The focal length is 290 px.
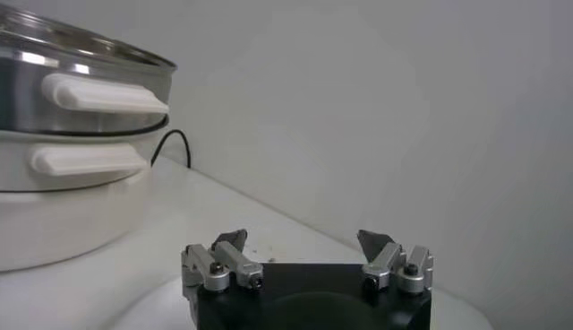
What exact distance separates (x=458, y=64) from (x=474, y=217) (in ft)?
0.767

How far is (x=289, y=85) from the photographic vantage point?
0.533m

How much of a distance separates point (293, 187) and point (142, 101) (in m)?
0.344

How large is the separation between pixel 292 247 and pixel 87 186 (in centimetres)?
30.6

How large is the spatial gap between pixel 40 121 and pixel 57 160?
32 mm

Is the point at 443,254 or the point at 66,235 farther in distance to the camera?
the point at 443,254

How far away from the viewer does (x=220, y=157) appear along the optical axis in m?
0.615

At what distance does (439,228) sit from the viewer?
47.5cm

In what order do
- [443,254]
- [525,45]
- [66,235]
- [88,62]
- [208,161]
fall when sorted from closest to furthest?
[88,62] → [66,235] → [525,45] → [443,254] → [208,161]

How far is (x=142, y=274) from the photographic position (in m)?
0.336

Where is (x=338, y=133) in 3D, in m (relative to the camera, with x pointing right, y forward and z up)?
(0.085, 0.511, 0.057)

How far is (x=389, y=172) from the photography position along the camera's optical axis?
1.608 ft

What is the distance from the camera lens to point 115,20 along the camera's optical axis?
26.02 inches

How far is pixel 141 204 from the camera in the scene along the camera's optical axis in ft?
1.263

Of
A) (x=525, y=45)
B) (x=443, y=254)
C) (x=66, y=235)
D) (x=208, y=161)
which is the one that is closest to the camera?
(x=66, y=235)

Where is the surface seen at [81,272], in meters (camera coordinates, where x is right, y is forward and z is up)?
(-0.222, 0.310, -0.113)

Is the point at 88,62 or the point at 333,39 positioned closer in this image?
the point at 88,62

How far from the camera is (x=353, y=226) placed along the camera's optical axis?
53.1cm

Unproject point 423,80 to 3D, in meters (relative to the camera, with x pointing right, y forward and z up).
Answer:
(0.204, 0.447, 0.132)

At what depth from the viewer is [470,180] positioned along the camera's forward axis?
1.463 ft

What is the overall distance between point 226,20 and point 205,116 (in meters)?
0.192

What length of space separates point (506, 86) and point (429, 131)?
0.375ft

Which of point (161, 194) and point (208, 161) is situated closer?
point (161, 194)
